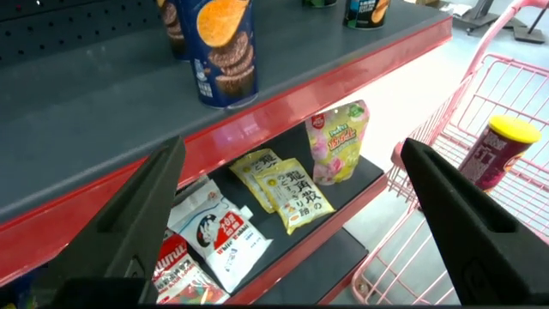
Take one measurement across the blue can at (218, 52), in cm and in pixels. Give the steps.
True span ~ 5.9 cm
Opposite edges: (191, 55), (254, 50)
Span in the image = sqrt((254 - 191)**2 + (55 - 50)**2) = 63 px
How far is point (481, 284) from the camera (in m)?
0.085
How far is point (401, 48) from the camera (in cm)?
42.9
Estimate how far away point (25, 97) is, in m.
0.331
